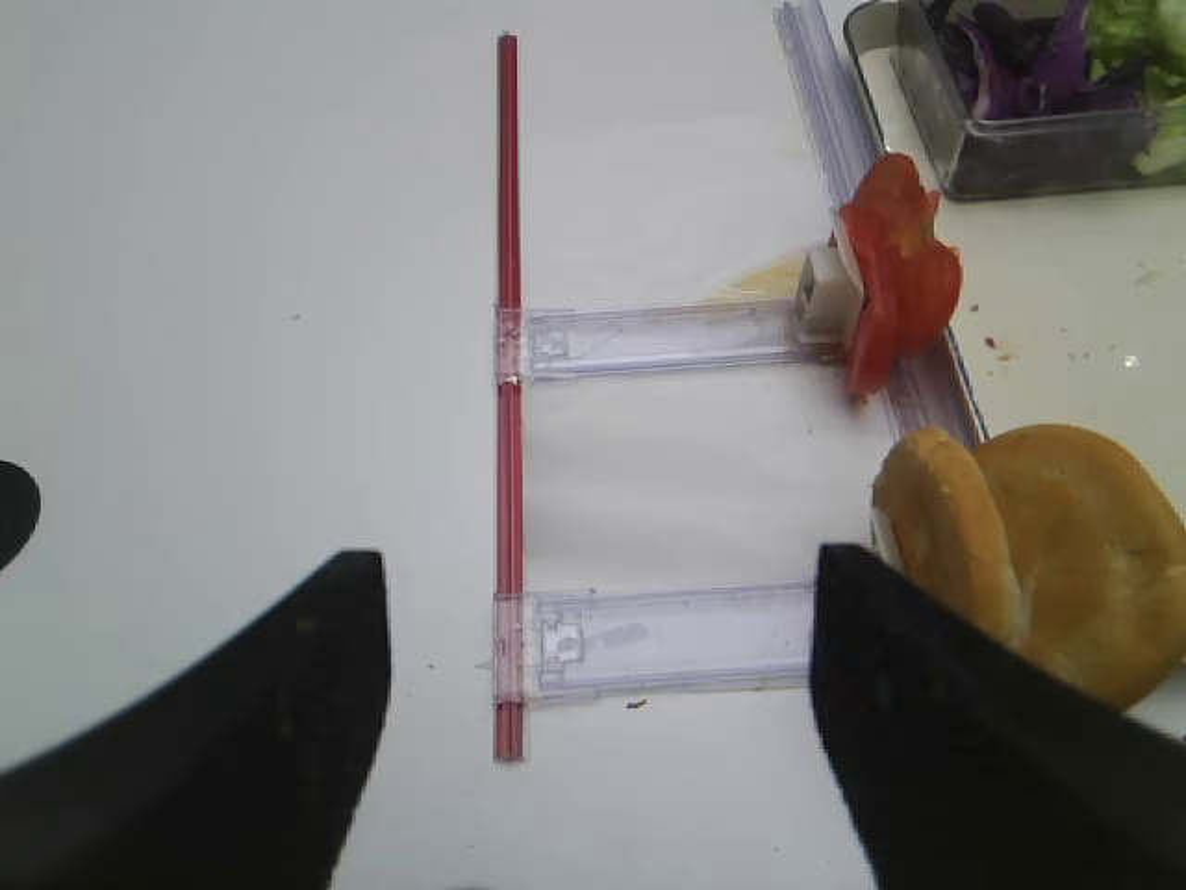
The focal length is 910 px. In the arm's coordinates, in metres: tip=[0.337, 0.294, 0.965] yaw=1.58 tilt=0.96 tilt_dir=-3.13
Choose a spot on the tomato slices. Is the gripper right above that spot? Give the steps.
Tomato slices: at (895, 279)
Spot straight below the gripper: (594, 846)
Gap right in the image ≈ 0.120 m
Gap up in the image ≈ 0.195 m
Image right, in the arm's axes = (cos(yaw), sin(yaw)) = (cos(1.58), sin(1.58)) = (-0.009, 1.000)
Image up, in the arm's axes = (-sin(yaw), cos(yaw)) = (-1.000, -0.009)
Move = gap right · image right + gap up · image up = 0.120 · (-0.009, 1.000) + 0.195 · (-1.000, -0.009) = (-0.196, 0.118) m
Target = tip + move = (0.337, 0.294) + (-0.196, 0.118) = (0.141, 0.412) m
Distance to move = √((-0.196)² + 0.118²) = 0.229 m
Lined up (within 0.02 m)? 0.229 ≥ 0.02, so no
